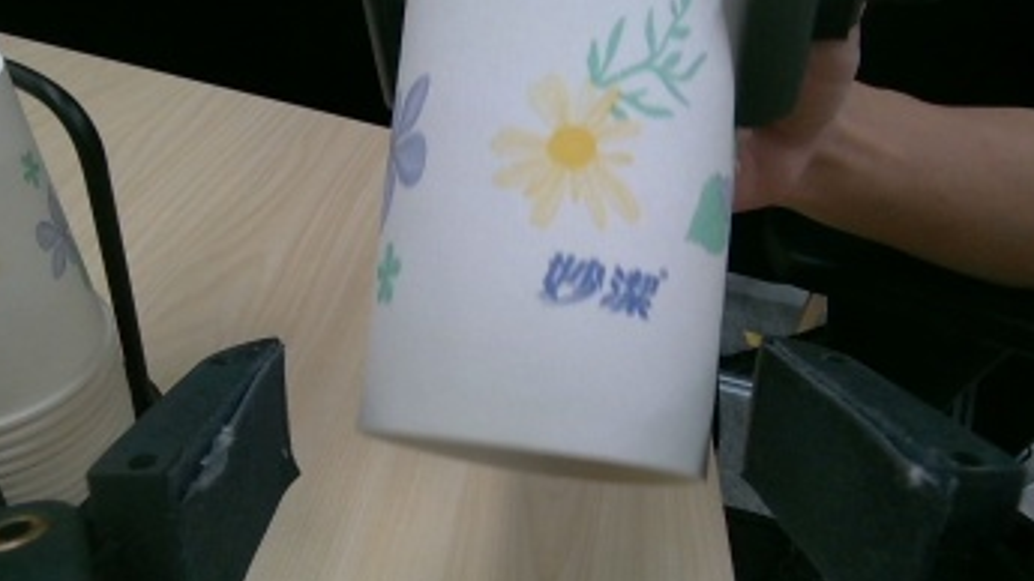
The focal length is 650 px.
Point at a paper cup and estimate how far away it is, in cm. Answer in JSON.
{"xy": [558, 178], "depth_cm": 8.5}
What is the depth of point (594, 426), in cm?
8.7
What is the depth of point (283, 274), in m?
0.339
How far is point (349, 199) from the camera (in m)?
0.408
